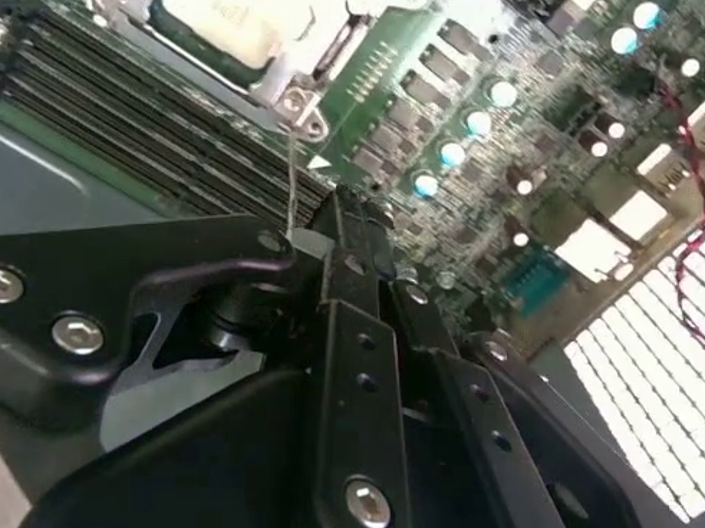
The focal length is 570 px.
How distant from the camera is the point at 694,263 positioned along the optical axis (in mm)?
189

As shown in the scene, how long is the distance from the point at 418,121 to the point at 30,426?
16.9 centimetres

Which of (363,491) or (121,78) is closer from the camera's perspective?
(363,491)

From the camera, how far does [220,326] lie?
0.346 ft

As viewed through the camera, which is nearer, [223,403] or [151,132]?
[223,403]

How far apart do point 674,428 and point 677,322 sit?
0.113ft

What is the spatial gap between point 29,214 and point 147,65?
0.210 feet

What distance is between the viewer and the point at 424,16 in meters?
0.189

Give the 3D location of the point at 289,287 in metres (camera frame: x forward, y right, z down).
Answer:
(0.110, -0.012, 0.005)

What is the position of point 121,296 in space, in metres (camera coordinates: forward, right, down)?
(0.076, -0.032, 0.004)

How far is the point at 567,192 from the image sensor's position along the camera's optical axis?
8.77 inches

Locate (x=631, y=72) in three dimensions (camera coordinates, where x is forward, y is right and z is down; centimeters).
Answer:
(20.3, 9.7, -6.7)

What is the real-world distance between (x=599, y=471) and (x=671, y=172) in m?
0.147

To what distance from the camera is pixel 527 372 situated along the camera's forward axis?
11.6 cm

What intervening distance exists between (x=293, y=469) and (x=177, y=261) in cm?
3.9

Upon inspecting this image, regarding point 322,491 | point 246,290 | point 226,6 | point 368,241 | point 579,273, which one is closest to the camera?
point 322,491

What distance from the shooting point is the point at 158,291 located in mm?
86

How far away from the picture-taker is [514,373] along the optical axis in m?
0.113

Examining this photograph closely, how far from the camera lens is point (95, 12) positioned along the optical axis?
177 mm

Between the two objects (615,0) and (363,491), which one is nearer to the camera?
(363,491)

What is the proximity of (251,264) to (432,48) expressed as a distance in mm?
126

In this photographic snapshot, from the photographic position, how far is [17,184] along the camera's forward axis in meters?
0.182

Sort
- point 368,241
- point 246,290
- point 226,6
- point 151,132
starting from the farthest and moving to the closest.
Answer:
point 151,132 → point 226,6 → point 368,241 → point 246,290
